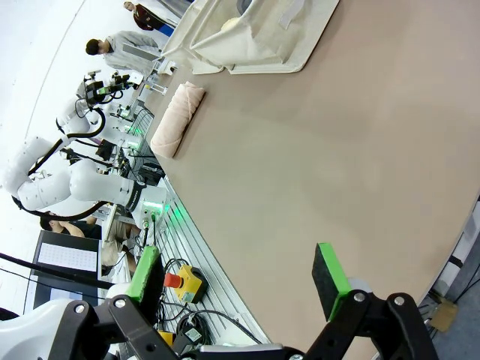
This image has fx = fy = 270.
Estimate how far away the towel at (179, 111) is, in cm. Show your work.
Physical span ≈ 21.3 cm
Endpoints: (159, 155), (193, 84)
Apparent span = sqrt((193 - 159)^2 + (155 - 84)^2) = 79 px
Distance from the camera = focal length * physical span / apparent span = 270 * 21.3 / 79 = 72.8 cm
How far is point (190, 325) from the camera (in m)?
0.628
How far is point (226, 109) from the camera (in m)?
0.574
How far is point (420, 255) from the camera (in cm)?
18.7
